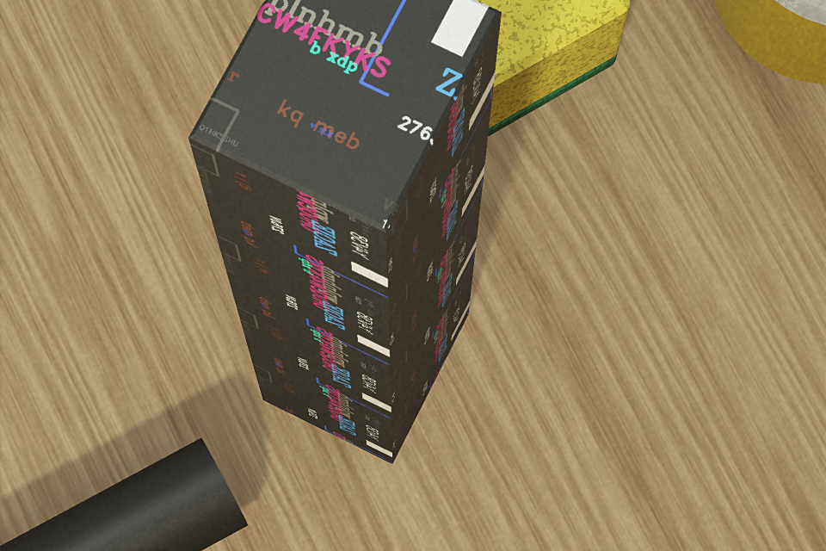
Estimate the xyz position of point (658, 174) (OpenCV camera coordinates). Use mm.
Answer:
(64, -26, 599)

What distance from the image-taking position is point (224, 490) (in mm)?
551

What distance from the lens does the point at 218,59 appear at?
60.7 cm

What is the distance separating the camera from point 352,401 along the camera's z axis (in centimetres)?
52.6

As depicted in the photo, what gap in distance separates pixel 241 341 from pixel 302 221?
0.637 feet

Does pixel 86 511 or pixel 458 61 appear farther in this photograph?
pixel 86 511

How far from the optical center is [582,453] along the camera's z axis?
0.579m

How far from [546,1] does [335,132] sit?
198mm

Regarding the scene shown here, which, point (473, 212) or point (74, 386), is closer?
point (473, 212)

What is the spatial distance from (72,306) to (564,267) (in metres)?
0.127

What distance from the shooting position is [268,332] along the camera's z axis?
499 mm

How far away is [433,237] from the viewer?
440 millimetres

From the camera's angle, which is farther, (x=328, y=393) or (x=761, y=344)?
(x=761, y=344)

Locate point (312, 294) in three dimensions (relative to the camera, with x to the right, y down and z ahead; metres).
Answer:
(-0.019, 0.004, 0.444)

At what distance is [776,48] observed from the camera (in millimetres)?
593

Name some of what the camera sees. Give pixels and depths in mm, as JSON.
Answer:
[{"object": "box", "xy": [351, 200], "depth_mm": 377}]

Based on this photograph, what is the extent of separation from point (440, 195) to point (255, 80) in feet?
0.174

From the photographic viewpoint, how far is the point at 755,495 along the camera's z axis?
57.7 centimetres
